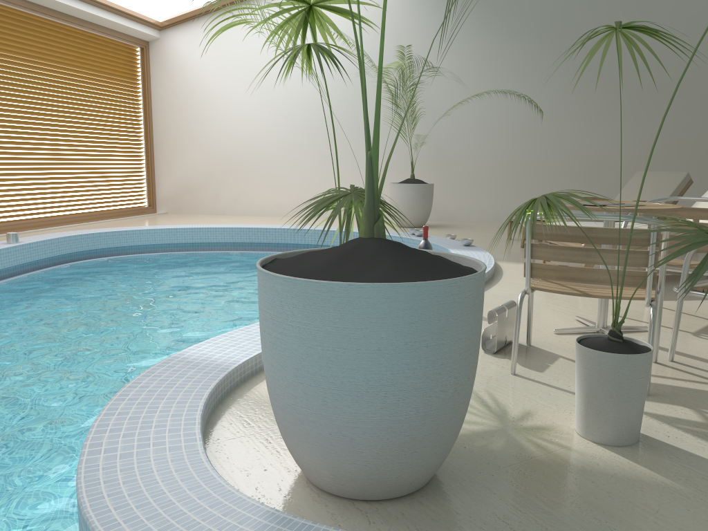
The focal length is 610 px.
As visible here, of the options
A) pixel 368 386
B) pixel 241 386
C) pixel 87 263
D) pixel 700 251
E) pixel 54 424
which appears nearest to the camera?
pixel 368 386

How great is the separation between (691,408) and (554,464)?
0.82 meters

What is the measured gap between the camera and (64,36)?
914 cm

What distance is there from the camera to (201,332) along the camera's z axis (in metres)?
4.32

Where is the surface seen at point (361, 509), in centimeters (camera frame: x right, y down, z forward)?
(2, 66, 167)

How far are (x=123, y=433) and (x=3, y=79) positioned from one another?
7.88 m

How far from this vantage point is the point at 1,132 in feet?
26.5

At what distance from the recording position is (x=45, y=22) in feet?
28.4

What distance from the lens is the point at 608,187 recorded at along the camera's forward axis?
928 cm

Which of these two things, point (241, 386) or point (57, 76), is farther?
point (57, 76)

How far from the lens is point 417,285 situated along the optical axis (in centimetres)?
148

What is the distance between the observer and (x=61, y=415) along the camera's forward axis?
2.90m

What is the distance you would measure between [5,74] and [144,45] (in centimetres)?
299

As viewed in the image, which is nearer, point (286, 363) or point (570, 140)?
point (286, 363)

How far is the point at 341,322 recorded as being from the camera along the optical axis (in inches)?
58.8

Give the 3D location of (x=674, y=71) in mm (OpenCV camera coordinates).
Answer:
(4610, -2790, 8820)

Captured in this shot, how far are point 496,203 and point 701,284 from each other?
22.1 feet

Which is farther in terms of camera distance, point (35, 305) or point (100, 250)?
point (100, 250)

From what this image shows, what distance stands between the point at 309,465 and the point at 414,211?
7.38 meters

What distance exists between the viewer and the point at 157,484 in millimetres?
1634

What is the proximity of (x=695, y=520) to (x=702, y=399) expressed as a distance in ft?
3.23

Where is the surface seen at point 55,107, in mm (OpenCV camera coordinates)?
(-4402, -2331, 9047)

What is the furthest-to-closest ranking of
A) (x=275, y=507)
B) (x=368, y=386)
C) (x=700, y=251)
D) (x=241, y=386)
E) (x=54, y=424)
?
(x=700, y=251) > (x=54, y=424) > (x=241, y=386) > (x=275, y=507) > (x=368, y=386)
